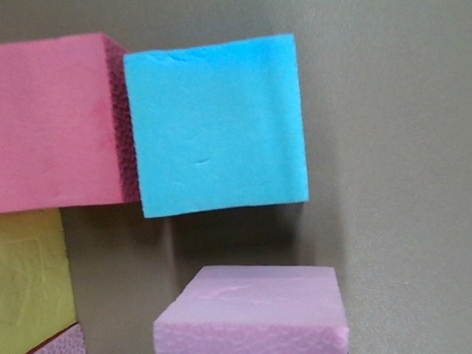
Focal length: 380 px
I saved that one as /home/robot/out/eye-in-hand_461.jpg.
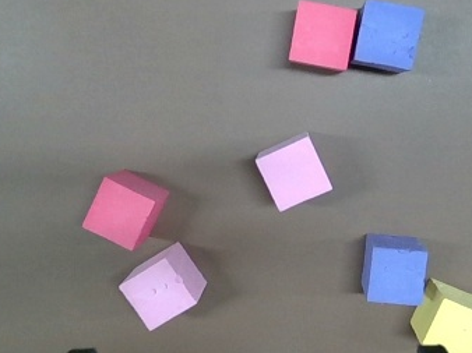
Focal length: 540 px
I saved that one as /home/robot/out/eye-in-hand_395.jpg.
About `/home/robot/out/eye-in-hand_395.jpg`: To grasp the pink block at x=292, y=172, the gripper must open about 6.1 cm.
